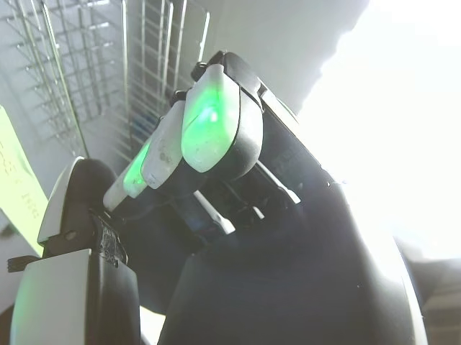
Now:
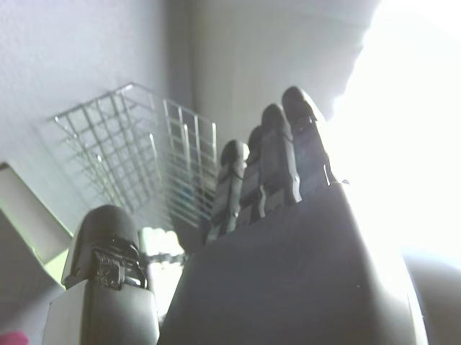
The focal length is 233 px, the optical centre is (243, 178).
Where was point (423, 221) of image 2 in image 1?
[383, 183]
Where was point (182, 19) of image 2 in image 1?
out of view
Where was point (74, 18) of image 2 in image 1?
out of view
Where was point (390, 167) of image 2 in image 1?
[372, 123]
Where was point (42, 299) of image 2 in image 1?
out of view
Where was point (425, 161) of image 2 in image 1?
[406, 121]
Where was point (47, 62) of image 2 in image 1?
out of view
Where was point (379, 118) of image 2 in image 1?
[378, 65]
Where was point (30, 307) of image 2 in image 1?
out of view
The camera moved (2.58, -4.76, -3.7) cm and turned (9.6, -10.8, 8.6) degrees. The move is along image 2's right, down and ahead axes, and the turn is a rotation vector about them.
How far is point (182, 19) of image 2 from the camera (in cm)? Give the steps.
Match in image 1: out of view, so can't triangulate
Depth by eye ≈ 34.8 cm
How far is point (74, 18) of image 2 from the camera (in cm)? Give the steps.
Match in image 1: out of view, so can't triangulate
Depth by eye ≈ 23.7 cm
